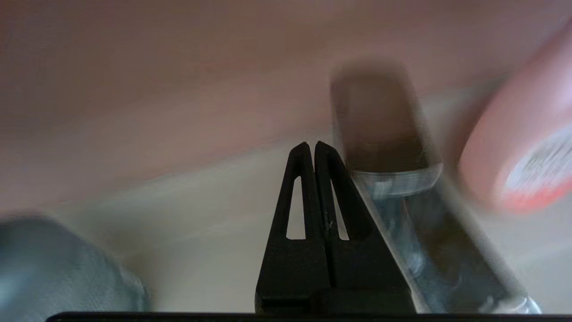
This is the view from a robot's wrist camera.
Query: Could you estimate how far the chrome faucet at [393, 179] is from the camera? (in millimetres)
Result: roughly 115 mm
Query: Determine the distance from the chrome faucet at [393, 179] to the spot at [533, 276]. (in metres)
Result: roughly 0.213 m
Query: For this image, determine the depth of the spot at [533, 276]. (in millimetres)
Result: roughly 232 mm
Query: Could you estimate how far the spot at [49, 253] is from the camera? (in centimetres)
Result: roughly 15.9 cm
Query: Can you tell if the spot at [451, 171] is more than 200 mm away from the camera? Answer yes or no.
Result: yes
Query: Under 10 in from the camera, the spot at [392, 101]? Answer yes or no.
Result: yes
